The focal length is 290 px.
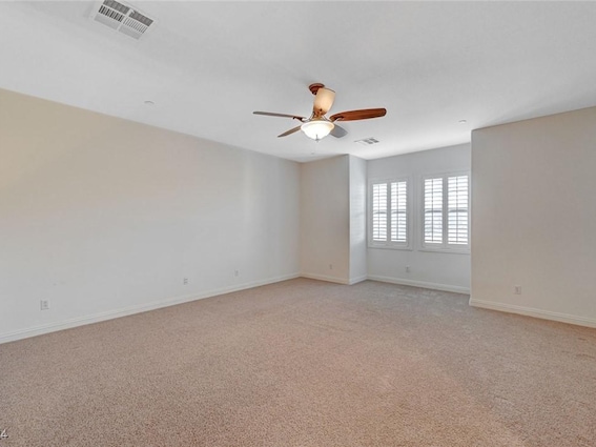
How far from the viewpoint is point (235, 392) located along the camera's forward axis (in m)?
2.26

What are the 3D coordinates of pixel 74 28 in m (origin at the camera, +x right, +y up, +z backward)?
(-1.76, 1.53, -2.16)

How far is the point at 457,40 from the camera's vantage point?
2387 millimetres

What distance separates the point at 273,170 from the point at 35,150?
13.5 feet

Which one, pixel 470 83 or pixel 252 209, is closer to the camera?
pixel 470 83

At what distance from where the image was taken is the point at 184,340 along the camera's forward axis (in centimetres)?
325

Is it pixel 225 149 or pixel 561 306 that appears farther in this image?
pixel 225 149

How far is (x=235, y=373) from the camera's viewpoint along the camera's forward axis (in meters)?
2.55

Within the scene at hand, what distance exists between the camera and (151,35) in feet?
7.33

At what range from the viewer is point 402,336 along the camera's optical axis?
3.48 metres

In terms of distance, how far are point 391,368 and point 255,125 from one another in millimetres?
3627

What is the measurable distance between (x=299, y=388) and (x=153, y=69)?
3.23 metres

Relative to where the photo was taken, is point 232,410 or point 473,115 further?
point 473,115

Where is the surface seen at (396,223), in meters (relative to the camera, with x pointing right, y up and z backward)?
(2.15, 0.00, -6.38)

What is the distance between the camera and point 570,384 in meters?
2.49

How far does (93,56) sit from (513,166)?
5460 mm

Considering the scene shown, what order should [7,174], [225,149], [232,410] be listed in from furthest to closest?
[225,149]
[7,174]
[232,410]

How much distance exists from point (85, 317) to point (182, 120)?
3008 millimetres

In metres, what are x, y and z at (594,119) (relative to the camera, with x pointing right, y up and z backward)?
(3.81, 1.34, -3.87)

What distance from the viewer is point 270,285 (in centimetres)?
610

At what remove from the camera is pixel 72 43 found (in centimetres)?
233

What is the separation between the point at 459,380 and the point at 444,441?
86 cm

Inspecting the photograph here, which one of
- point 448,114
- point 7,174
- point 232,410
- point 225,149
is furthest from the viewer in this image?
point 225,149
